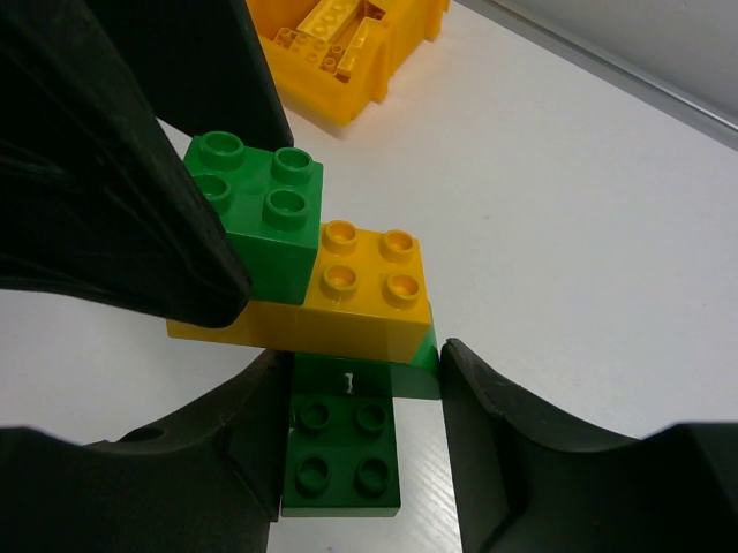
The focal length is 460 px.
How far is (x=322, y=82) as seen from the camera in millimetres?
346

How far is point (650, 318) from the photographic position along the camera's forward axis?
321mm

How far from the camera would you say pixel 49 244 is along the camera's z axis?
70mm

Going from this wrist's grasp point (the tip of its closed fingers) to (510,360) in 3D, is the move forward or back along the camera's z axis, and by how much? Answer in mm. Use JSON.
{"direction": "forward", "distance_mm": 162}

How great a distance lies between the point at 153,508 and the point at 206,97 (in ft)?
0.30

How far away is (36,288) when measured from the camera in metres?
0.07

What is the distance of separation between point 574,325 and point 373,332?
0.25 m

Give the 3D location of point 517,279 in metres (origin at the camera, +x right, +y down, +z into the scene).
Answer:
(0.105, 0.000, 0.333)

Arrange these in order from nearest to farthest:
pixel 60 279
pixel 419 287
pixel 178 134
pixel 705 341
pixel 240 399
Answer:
pixel 60 279 < pixel 240 399 < pixel 419 287 < pixel 705 341 < pixel 178 134

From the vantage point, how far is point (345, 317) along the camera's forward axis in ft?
0.36

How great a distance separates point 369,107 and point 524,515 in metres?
0.38

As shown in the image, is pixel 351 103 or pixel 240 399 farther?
pixel 351 103

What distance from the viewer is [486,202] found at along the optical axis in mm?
357

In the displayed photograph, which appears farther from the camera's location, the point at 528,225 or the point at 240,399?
the point at 528,225

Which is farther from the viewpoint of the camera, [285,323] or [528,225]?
[528,225]

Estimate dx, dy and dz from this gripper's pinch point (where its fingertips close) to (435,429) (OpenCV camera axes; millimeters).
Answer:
(41, 74, 146)

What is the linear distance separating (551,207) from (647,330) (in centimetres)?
11.3

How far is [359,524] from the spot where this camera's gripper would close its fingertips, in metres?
0.18

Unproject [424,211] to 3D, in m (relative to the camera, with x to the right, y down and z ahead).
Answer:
(0.039, -0.053, 0.354)

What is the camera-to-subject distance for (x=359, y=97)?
35.7 centimetres

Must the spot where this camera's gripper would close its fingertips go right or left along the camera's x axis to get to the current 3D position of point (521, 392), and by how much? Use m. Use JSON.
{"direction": "right", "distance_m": 0.034}

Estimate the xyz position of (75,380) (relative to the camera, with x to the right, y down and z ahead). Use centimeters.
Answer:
(-20.4, 6.9, 30.6)

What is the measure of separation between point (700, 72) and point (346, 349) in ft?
1.50

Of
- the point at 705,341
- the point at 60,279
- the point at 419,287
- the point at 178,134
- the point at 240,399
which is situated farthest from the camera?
the point at 178,134

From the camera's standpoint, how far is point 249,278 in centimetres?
8.6

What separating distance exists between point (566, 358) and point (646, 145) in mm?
203

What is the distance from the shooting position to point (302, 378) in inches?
5.07
